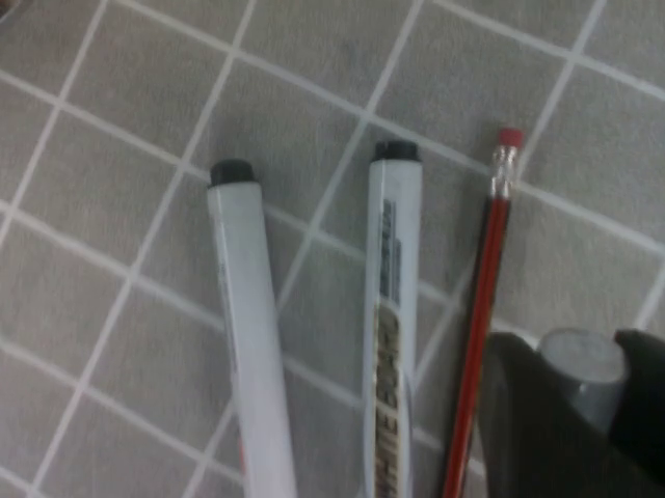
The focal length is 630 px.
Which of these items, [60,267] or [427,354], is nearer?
[427,354]

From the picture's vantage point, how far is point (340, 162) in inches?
7.82

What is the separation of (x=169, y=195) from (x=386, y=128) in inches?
2.93

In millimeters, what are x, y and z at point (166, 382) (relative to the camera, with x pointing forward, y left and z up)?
(207, 52, -42)

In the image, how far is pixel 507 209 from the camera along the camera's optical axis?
0.608 feet

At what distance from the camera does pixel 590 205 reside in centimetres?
18.5

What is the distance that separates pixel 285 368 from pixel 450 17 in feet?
0.397

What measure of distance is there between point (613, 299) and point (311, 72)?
0.115 m

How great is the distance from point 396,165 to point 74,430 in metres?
0.138

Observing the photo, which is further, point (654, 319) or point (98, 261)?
point (98, 261)

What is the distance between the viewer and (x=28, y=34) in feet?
0.719

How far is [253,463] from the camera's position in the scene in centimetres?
18.8

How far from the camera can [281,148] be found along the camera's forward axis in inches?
7.97

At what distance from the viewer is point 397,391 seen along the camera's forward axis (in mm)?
180

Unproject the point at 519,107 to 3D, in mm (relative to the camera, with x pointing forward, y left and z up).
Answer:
(190, -58, 45)

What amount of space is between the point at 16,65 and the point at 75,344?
0.099 metres

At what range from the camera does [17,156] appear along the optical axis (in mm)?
219

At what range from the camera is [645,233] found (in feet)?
0.598

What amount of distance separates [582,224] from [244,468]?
0.124 metres

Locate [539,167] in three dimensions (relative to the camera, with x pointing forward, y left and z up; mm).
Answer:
(188, -64, 26)
